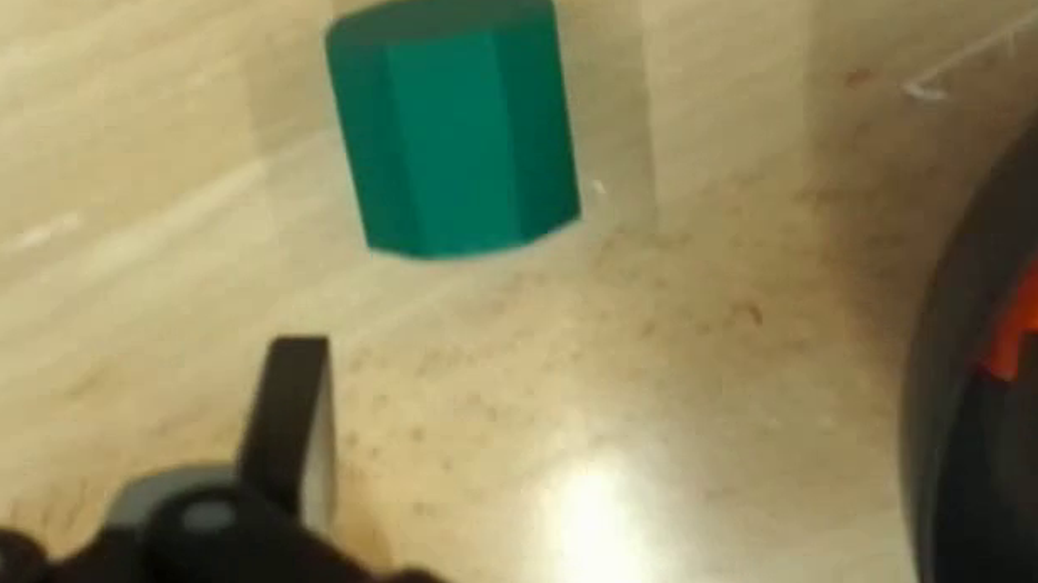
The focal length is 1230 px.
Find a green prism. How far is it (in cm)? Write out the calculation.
Pixel: (447, 56)
Opposite edges: (344, 141), (566, 104)
Size in the image = √((566 - 344)² + (141 - 104)²) = 225 px
Actual size ≈ 3.6 cm
Distance from the camera = focal length × actual size / size in the image = 1230 × 3.6 / 225 = 19.7 cm
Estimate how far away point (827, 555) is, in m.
0.27
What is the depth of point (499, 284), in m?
0.24
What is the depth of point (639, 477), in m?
0.26
